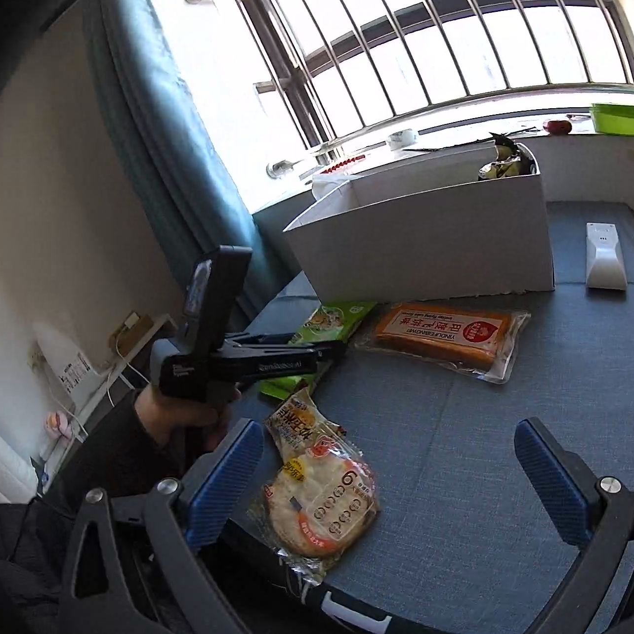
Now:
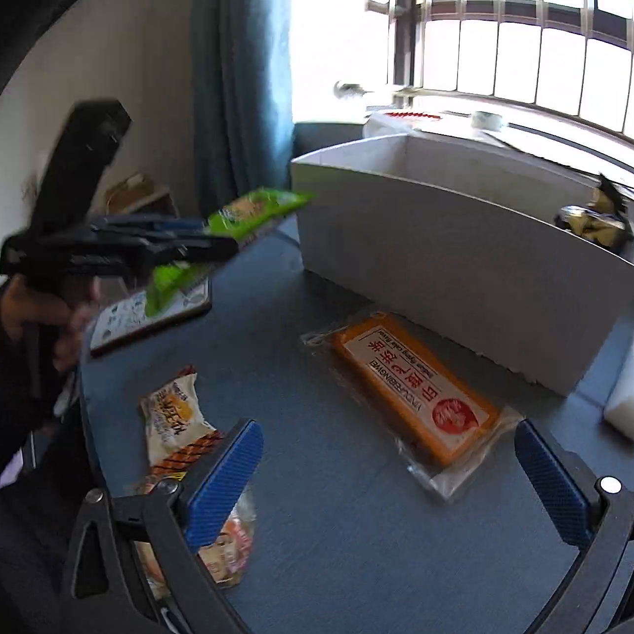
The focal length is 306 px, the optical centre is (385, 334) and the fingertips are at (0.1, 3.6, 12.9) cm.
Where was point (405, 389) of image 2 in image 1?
[438, 333]
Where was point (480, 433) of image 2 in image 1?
[502, 331]
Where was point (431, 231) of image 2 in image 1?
[401, 229]
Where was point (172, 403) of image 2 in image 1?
[295, 415]
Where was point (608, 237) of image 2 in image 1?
[514, 170]
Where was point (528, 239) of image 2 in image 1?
[461, 199]
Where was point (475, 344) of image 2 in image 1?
[470, 290]
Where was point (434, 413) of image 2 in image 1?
[464, 336]
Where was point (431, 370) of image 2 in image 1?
[449, 315]
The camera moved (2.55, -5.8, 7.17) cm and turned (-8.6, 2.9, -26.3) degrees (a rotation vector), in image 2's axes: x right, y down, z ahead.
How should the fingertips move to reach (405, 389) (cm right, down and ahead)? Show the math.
In image 1: (438, 333)
Lens distortion: small
Corrected for the turn = (438, 333) rotated by (8.6, -2.9, 26.3) degrees = (428, 309)
Parallax in y = 309 - 389 = -80 px
Pixels from centre = 309 - 334 = -25 px
Depth = (focal length * move down - pixels from centre * move ahead) / parallax = (306 * (-5.8) - (-25) * 7.17) / (-80) = (-1774.8 - (-179.25)) / (-80) = -1595.55 / (-80) = 19.9 cm
Right of the camera ~ 1.4 cm
Down from the camera ~ 3.7 cm
Offset = (right, down, depth) - fingertips = (1.4, 3.7, 19.9) - (0.1, 3.6, 12.9) = (1.3, 0.1, 7.0) cm
Between the fingers? no
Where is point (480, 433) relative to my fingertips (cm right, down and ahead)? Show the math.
In image 1: (502, 331)
Lens distortion: small
Corrected for the turn = (502, 331) rotated by (8.6, -2.9, 26.3) degrees = (485, 335)
Parallax in y = 335 - 433 = -98 px
Pixels from centre = 335 - 334 = 1 px
Depth = (focal length * move down - pixels from centre * move ahead) / parallax = (306 * (-5.8) - 1 * 7.17) / (-98) = (-1774.8 - 7.17) / (-98) = -1781.97 / (-98) = 18.2 cm
Right of the camera ~ 6.1 cm
Down from the camera ~ 6.4 cm
Offset = (right, down, depth) - fingertips = (6.1, 6.4, 18.2) - (0.1, 3.6, 12.9) = (6.0, 2.8, 5.3) cm
Between the fingers? no
